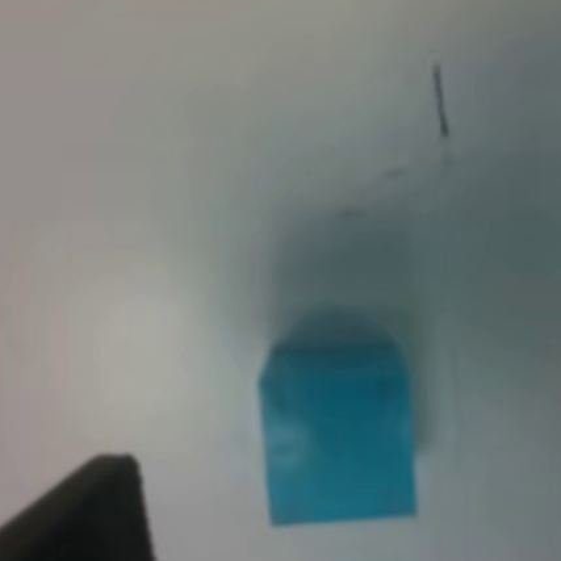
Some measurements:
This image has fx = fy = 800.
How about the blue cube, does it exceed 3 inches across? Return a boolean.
false

